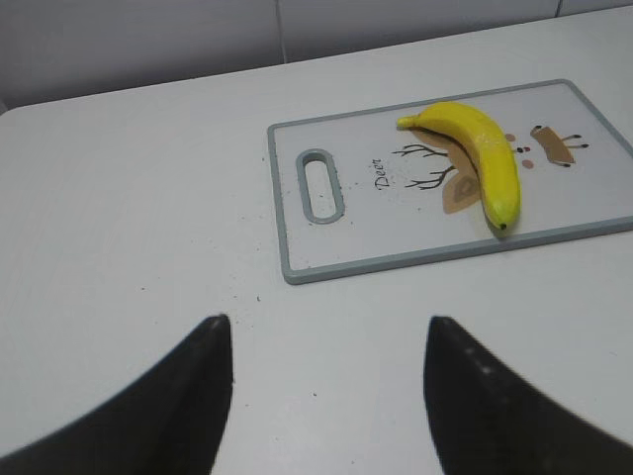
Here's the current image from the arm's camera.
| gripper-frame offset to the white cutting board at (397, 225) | 66 mm to the right; 83 mm down; 312 mm forward |
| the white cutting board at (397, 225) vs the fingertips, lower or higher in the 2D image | Higher |
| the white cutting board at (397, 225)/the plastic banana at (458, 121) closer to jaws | The white cutting board |
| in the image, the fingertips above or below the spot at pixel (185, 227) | Below |
